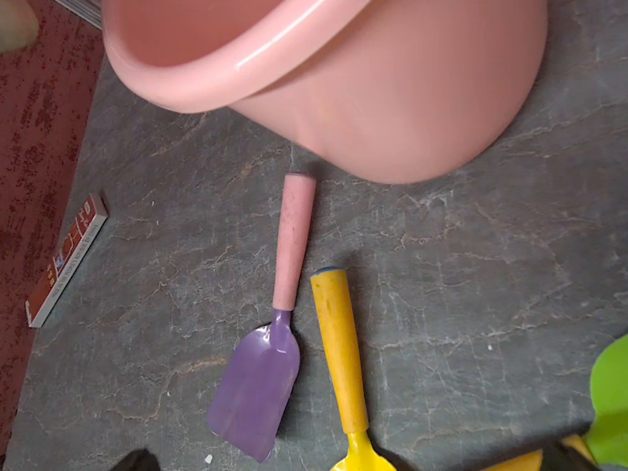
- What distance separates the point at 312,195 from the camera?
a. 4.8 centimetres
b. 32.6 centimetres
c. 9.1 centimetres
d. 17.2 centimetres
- b.
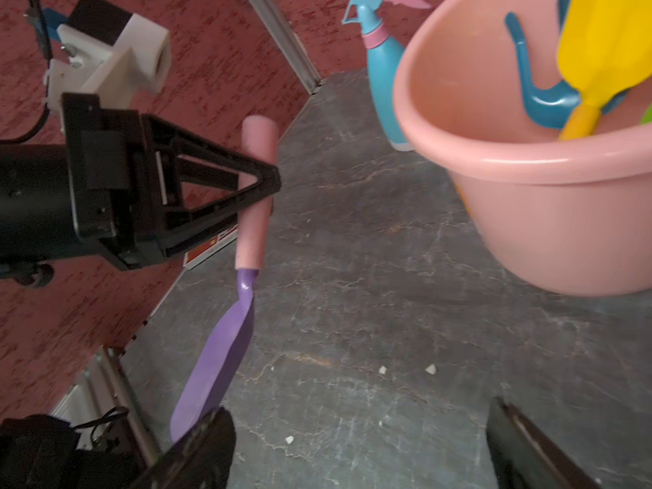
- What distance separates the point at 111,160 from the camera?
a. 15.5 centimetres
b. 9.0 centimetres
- a.
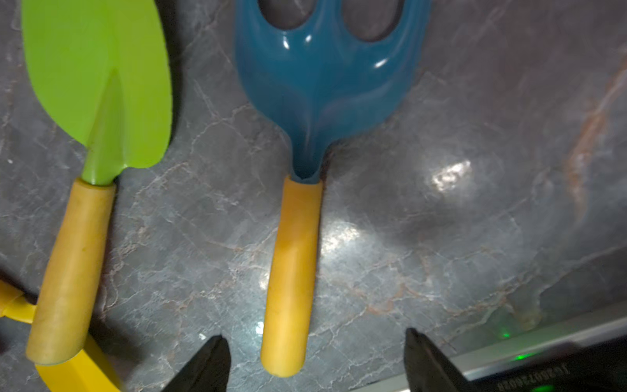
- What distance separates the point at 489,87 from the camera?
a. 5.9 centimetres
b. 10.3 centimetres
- b.
